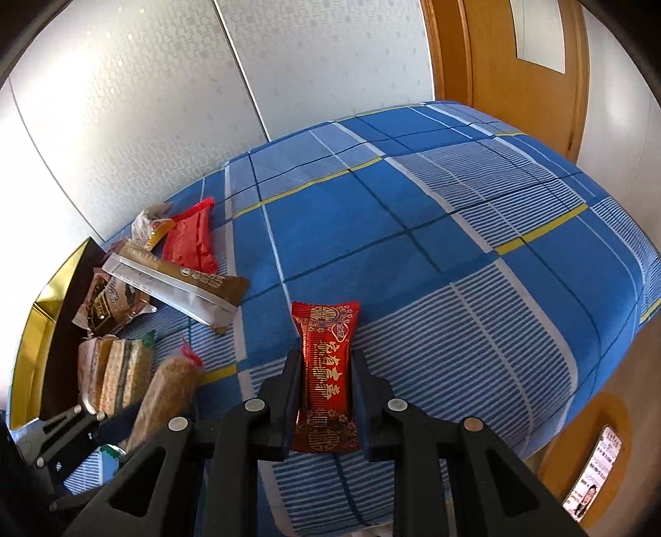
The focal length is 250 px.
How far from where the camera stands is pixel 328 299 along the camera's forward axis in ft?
0.51

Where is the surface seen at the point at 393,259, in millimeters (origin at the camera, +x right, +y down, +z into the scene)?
(43, -18, 159)

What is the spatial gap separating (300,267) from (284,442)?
12.5cm

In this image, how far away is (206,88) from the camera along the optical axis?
0.27 m

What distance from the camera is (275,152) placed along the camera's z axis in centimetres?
31.1

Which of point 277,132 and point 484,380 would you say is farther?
point 277,132

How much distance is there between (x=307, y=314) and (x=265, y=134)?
0.39m

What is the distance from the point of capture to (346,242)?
0.18 metres

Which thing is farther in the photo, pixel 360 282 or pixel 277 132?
pixel 277 132

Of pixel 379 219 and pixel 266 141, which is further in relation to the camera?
pixel 266 141

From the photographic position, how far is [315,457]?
102 millimetres

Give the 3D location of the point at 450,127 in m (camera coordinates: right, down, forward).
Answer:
(0.172, -0.222, 0.268)

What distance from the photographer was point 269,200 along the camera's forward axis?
0.24 meters

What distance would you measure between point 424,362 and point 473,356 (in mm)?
27

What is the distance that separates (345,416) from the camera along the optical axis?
10.0 centimetres

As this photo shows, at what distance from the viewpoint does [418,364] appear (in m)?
0.12

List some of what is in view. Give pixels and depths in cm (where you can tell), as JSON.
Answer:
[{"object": "wooden door", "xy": [517, 62]}, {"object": "blue plaid tablecloth", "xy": [413, 231], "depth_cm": 16.9}]

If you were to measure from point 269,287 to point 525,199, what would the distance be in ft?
0.75
